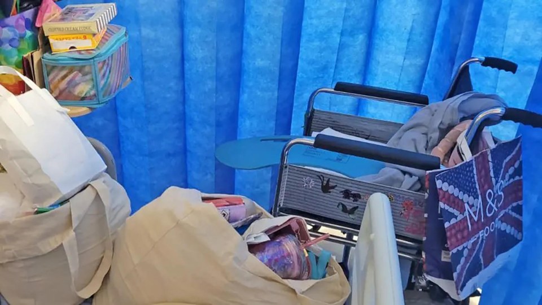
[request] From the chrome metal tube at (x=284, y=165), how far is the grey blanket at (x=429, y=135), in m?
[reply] 0.42m.
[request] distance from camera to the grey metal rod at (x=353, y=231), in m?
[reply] 2.18m.
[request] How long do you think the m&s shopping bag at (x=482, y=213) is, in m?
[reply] 0.39m.
